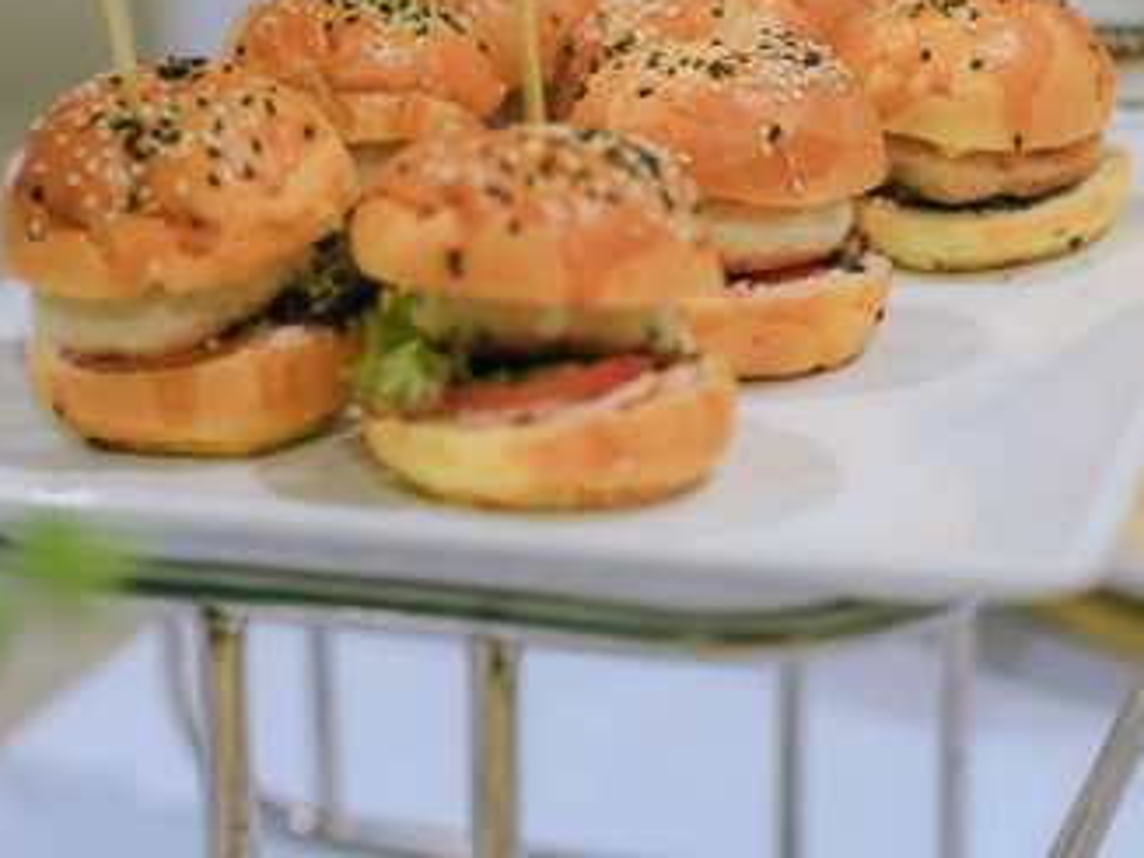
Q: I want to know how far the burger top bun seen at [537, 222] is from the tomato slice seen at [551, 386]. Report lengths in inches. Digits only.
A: 1.1
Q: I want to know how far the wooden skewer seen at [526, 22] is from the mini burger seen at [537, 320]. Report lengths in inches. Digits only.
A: 2.1
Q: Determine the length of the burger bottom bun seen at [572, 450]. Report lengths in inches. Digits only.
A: 2.2
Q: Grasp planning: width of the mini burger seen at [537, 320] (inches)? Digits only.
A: 2.5
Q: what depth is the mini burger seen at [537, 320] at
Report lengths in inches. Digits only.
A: 26.4
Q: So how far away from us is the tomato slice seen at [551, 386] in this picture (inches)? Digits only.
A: 26.0
